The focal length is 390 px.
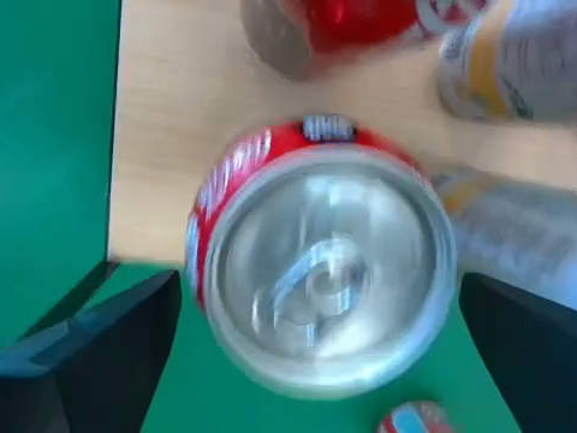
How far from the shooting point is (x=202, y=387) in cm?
26.9

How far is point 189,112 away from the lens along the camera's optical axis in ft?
0.608

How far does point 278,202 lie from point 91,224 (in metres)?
0.180

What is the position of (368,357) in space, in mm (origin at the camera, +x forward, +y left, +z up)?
(105, -22, -38)

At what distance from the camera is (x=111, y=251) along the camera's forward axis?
19.6 centimetres

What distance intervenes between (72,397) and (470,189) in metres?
0.167

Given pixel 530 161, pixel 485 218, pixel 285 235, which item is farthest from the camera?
pixel 530 161

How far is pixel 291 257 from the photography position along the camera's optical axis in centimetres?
10.0

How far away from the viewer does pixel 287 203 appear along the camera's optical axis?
0.323 feet

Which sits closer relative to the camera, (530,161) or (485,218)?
(485,218)

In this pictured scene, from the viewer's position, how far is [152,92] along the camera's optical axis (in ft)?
0.595

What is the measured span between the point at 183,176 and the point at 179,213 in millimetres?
19

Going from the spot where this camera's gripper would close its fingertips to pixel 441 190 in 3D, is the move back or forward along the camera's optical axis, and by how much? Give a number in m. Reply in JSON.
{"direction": "forward", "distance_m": 0.079}

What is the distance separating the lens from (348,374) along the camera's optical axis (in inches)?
4.10

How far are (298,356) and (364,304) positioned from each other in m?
0.022

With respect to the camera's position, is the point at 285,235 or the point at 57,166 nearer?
the point at 285,235

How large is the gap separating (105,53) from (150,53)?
0.057 m

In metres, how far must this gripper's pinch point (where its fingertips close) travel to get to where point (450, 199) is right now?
0.098

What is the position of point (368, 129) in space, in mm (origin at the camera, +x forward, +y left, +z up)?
(198, -41, 44)

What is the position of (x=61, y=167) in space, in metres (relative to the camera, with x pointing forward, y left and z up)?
(0.226, 0.132, 0.028)

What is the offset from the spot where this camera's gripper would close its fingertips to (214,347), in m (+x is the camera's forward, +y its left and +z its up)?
(0.155, 0.060, -0.069)

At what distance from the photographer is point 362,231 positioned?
0.332 feet

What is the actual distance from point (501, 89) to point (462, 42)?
3.6 cm

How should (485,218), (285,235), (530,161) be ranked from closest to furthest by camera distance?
(285,235), (485,218), (530,161)

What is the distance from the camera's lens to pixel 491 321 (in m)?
0.092

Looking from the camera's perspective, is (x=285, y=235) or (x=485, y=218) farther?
(x=485, y=218)

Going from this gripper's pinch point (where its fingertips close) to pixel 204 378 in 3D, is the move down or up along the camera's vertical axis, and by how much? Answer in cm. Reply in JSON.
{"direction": "down", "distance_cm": 9.2}
